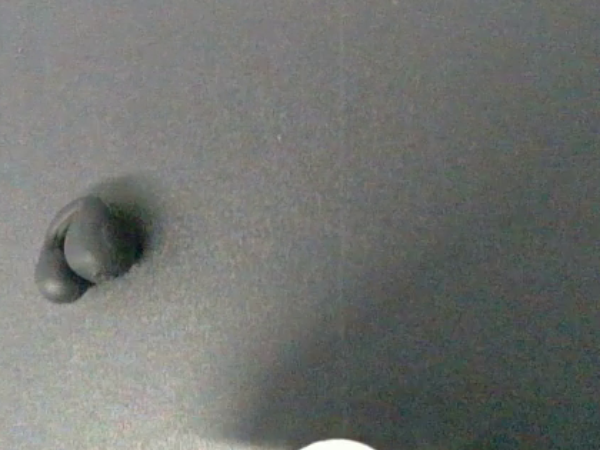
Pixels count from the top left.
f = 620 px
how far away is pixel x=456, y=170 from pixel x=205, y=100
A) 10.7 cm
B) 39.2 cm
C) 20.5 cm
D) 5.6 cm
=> D
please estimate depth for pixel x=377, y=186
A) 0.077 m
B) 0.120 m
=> B
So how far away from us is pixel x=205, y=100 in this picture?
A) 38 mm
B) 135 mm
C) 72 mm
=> B
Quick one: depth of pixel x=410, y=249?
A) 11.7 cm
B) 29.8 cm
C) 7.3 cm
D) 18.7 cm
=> A
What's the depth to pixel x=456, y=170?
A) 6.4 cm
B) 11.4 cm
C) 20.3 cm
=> B
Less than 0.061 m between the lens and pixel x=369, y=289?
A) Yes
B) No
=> B
